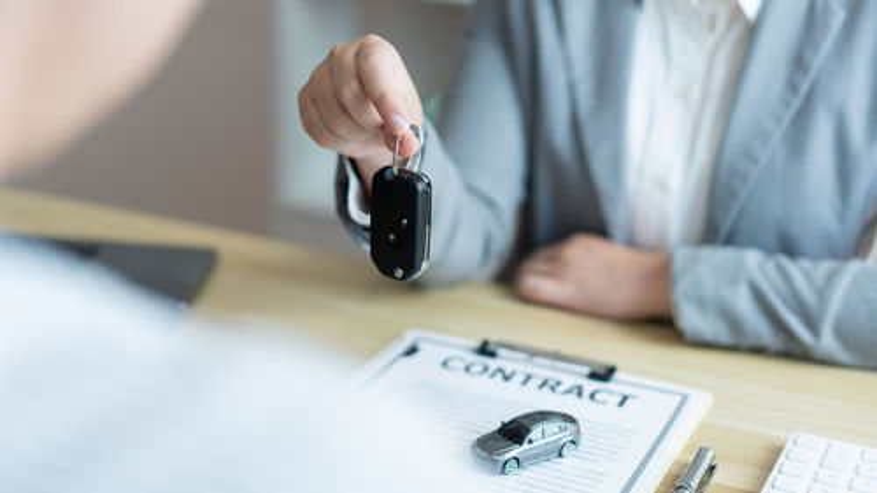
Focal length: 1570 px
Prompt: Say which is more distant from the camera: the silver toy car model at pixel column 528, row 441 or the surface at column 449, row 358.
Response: the surface at column 449, row 358

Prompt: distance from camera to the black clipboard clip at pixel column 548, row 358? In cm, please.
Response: 110.0 centimetres

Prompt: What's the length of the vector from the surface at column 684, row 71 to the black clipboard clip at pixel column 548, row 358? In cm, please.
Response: 33.5 centimetres

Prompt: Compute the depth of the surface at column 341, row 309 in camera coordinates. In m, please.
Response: 1.216 metres

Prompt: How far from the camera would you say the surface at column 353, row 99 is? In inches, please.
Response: 38.7 inches

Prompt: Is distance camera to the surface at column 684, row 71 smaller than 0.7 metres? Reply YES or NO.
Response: NO

